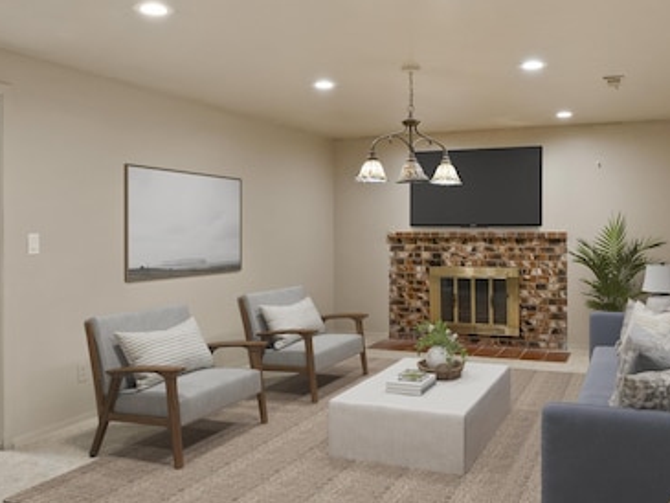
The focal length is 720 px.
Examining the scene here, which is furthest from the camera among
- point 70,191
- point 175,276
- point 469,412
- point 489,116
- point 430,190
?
point 430,190

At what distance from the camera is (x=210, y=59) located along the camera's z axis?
4.59 meters

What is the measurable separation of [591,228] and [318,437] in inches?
171

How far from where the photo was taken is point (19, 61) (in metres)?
4.40

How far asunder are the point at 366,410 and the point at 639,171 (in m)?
4.67

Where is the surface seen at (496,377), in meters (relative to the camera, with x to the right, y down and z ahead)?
(1.07, 0.83, 4.79)

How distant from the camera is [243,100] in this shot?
6.00 meters

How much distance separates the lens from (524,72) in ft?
16.4

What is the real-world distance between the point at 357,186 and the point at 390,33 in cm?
452

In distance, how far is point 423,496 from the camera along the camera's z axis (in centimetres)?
352

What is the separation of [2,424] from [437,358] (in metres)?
2.67

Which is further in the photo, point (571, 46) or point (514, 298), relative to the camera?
point (514, 298)

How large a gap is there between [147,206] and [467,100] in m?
2.74

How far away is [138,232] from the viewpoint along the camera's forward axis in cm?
539

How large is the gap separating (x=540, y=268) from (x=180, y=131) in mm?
4074

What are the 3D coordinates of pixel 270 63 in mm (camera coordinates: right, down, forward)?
(-420, -1234, 4711)

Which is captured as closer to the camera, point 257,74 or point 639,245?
point 257,74

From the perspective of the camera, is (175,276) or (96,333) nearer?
(96,333)

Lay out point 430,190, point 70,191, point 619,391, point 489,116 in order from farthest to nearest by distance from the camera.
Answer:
point 430,190
point 489,116
point 70,191
point 619,391

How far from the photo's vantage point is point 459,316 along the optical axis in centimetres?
813

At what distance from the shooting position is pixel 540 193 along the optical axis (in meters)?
7.67

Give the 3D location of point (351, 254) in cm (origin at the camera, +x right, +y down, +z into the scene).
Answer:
(20, 3, 856)

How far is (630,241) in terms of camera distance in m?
7.31
